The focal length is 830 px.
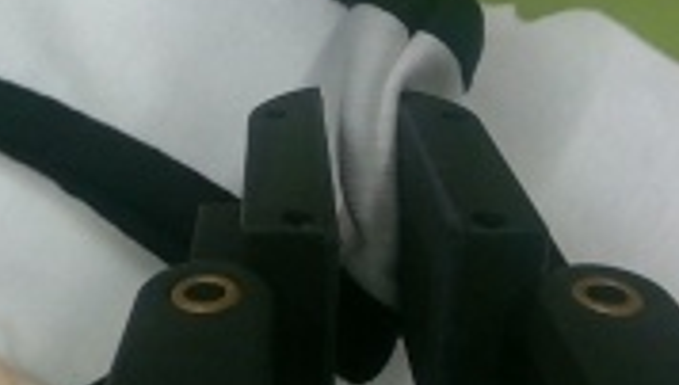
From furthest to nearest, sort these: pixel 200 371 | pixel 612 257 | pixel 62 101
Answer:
pixel 62 101
pixel 612 257
pixel 200 371

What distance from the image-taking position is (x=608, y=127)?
12.5 cm

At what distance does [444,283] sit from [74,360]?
76 mm

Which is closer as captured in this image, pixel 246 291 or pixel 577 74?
pixel 246 291

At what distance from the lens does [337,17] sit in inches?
5.35

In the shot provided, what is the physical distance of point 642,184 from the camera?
0.122 metres

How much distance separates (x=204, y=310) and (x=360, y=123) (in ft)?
0.129

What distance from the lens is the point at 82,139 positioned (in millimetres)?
131

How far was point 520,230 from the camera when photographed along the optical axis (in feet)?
0.236

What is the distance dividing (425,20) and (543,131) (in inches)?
1.21

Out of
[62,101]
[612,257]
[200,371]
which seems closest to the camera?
[200,371]

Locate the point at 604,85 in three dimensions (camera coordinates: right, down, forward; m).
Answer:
(0.040, -0.016, 0.127)

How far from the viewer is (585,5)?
131mm

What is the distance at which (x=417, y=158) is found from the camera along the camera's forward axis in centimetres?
8.6

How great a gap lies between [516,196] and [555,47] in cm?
6.0

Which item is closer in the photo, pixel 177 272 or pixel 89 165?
pixel 177 272

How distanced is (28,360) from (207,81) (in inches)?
2.12

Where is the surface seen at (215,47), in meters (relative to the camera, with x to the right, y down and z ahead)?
(-0.022, -0.025, 0.140)

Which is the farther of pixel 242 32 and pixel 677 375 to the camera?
pixel 242 32

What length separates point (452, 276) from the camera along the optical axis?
2.87 inches

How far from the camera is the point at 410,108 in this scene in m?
0.095

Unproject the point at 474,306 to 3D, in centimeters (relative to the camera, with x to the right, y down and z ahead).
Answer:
(1.1, 1.0, 7.4)

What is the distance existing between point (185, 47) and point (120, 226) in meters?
0.038
